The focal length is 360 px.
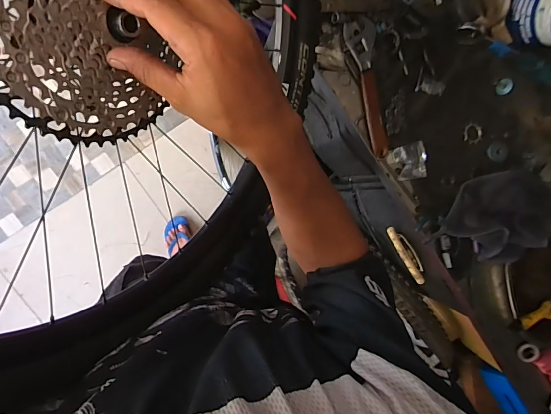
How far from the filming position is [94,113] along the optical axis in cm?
30.2

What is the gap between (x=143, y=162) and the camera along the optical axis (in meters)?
1.354

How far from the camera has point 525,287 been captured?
0.737 m

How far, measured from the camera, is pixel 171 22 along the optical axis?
0.744 feet

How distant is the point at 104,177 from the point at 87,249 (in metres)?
0.281

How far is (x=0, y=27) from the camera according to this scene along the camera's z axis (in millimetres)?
233

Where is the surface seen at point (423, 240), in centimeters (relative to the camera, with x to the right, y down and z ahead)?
(26.0, 5.8, 63.7)

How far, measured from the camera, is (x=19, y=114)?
26.2 centimetres

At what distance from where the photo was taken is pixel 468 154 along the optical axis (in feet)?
2.181

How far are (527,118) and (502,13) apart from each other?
19.7 cm

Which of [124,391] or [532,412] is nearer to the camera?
[124,391]

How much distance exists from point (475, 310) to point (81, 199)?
1287mm

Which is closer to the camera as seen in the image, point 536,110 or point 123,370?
point 123,370

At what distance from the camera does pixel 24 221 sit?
50.83 inches

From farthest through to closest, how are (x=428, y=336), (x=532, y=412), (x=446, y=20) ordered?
(x=428, y=336)
(x=532, y=412)
(x=446, y=20)

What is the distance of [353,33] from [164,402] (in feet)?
1.990

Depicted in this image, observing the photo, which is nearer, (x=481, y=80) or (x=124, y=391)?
(x=124, y=391)

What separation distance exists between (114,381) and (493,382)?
1157mm

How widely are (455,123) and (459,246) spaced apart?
0.225 meters

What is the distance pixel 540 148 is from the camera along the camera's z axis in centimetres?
69.0

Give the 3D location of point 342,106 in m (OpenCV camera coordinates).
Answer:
(0.115, -0.173, 0.619)

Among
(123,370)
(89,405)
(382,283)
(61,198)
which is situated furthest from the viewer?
(61,198)

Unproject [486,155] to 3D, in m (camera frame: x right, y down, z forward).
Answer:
(0.383, -0.093, 0.662)
